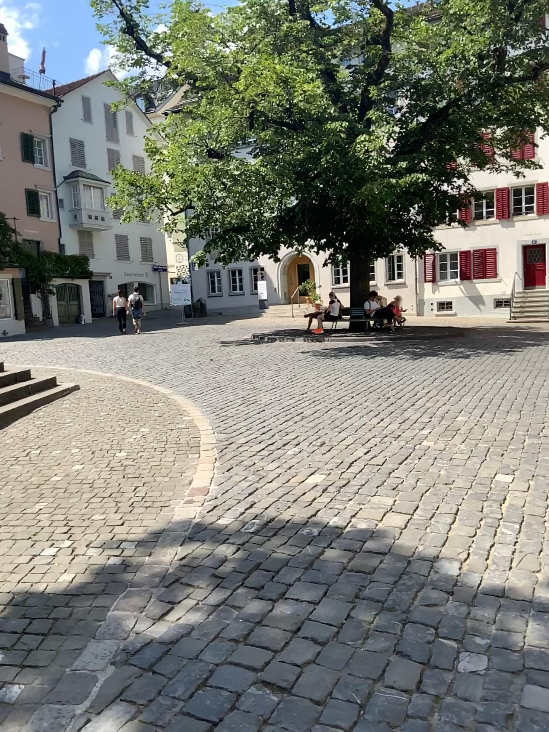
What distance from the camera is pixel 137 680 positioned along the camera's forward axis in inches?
94.7

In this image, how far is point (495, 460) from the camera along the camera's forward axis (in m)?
4.79

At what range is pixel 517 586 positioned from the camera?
296 centimetres

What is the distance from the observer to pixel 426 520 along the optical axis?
3.82m

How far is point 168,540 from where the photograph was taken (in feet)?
12.1

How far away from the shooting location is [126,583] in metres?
3.19

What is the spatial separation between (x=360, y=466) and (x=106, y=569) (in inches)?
87.8

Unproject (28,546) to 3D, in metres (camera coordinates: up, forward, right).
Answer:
(-1.11, 3.70, -1.50)

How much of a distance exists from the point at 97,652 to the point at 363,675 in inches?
44.8

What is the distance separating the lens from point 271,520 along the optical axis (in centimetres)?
392

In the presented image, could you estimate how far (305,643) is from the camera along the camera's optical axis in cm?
255

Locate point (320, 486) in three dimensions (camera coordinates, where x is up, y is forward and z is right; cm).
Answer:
(-90, 449, 33)

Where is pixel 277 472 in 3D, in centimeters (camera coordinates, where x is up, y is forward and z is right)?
(-86, 483, 1)

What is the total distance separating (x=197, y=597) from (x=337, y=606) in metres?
0.70

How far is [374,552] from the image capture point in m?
3.41

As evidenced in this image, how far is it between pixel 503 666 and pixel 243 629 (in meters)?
1.08
